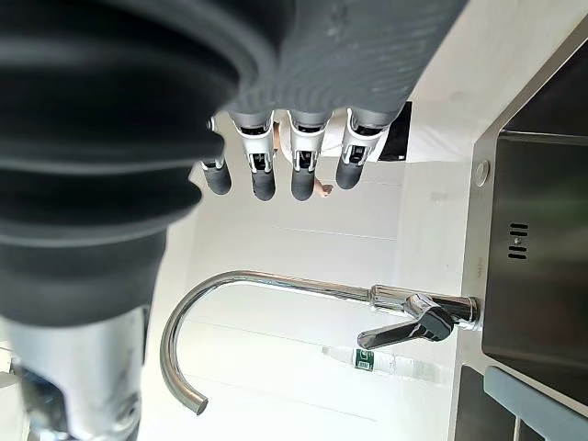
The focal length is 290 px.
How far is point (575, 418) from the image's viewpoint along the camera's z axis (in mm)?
183

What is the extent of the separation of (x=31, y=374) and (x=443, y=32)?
11.2 cm

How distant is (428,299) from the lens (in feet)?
1.26

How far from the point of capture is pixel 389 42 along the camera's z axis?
6.6 centimetres

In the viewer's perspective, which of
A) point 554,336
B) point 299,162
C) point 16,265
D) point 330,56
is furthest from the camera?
point 554,336

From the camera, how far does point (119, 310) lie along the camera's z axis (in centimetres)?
6.0

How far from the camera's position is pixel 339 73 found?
7.9 cm

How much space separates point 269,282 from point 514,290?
307 millimetres

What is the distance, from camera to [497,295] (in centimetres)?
35.5

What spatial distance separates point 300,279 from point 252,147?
29.8 centimetres

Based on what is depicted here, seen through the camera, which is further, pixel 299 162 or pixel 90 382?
pixel 299 162

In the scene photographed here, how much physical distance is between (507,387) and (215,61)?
0.35 metres

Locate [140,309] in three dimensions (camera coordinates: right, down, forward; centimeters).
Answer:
(-3.2, 1.6, 6.5)

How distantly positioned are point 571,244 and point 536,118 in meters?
0.15

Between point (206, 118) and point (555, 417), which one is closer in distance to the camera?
point (206, 118)

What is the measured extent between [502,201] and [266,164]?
34.5cm

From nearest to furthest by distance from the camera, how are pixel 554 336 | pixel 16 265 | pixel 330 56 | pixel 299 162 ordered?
pixel 16 265 < pixel 330 56 < pixel 299 162 < pixel 554 336

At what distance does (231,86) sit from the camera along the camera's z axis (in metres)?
0.07

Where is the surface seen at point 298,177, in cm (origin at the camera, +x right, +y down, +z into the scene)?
(1.0, -4.0, 19.4)

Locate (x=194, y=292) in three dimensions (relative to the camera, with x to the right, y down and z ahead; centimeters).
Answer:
(-13.2, 8.2, 42.8)

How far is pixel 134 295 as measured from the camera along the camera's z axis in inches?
2.42

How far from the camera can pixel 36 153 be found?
43 millimetres
